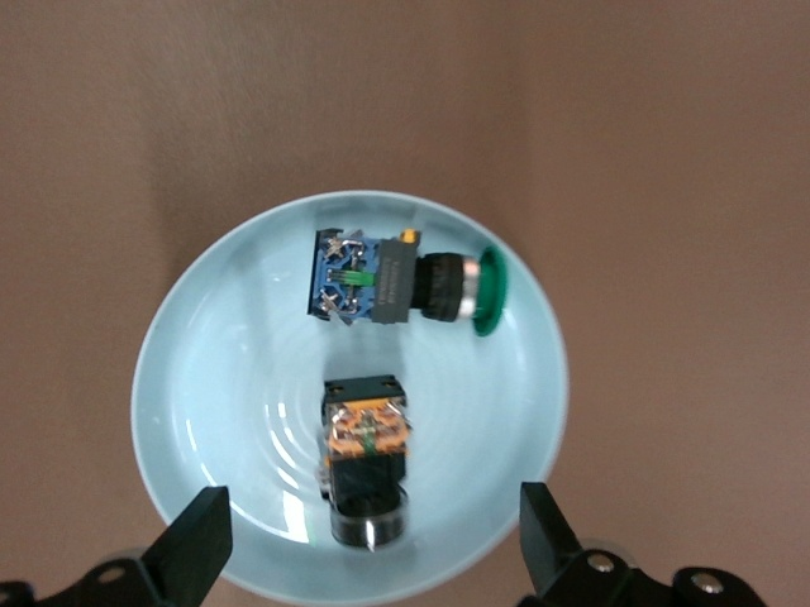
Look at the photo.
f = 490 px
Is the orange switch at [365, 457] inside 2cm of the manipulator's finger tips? no
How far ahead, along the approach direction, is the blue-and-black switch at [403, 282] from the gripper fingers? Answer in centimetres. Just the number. 3.3
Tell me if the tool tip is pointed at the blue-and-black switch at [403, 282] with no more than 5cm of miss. no
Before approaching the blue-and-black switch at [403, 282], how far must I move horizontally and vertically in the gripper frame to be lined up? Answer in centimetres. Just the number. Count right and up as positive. 0.8, 7.0
